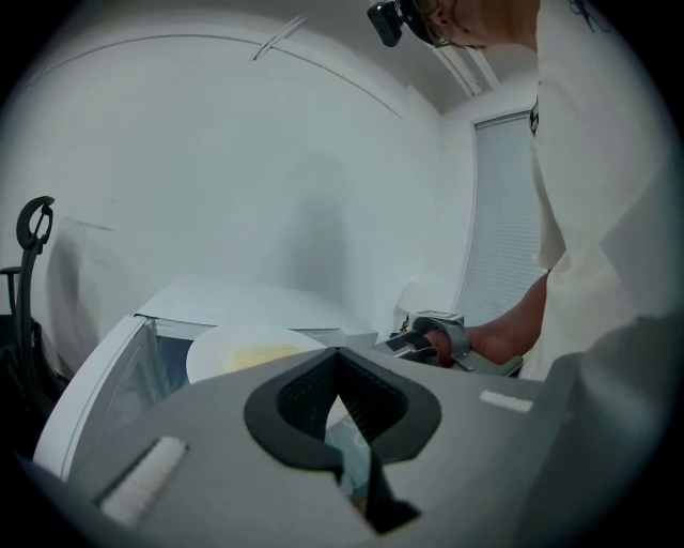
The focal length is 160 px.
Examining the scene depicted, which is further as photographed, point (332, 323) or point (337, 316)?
point (337, 316)

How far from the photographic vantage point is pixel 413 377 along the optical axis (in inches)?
2.64

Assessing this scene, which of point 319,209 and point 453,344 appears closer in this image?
point 453,344

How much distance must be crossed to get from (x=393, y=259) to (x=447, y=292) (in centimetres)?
38.1

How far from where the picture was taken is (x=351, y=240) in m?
0.72

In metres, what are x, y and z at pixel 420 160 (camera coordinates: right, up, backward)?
(0.510, 0.732, -0.857)

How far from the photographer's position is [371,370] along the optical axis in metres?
0.07

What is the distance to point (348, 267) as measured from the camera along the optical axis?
0.74 metres

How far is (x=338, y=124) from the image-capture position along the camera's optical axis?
59.0cm

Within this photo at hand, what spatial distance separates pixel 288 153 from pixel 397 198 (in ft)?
1.92

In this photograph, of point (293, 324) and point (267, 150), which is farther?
point (267, 150)

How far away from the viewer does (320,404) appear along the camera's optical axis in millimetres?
82

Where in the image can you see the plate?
[250, 353]

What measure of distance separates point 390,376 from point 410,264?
0.96 meters

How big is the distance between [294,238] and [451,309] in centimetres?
90.2

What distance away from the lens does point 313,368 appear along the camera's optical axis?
80 mm

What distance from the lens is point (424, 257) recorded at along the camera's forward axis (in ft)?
3.27

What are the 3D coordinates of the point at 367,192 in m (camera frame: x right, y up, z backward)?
(0.121, 0.386, -0.716)
